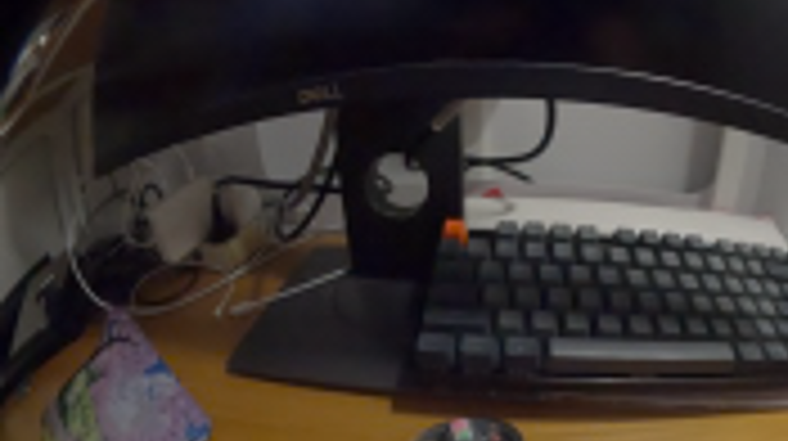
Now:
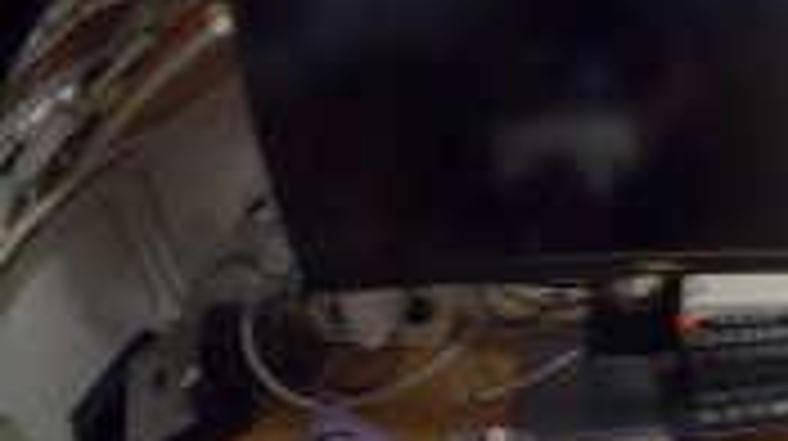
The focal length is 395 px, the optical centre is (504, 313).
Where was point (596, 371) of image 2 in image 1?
[350, 290]
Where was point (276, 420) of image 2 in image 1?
[94, 329]
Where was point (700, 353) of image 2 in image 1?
[452, 263]
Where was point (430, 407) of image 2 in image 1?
[192, 321]
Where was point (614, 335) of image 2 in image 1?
[377, 250]
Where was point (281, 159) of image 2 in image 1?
[102, 61]
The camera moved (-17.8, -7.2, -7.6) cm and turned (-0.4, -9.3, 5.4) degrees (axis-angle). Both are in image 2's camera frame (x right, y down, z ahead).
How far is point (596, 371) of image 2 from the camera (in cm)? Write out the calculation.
In image 1: (350, 290)
Lens distortion: too large to triangulate
Depth ≈ 41.6 cm
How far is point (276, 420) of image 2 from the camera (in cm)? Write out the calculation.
In image 1: (94, 329)
Lens distortion: too large to triangulate
Depth ≈ 43.0 cm
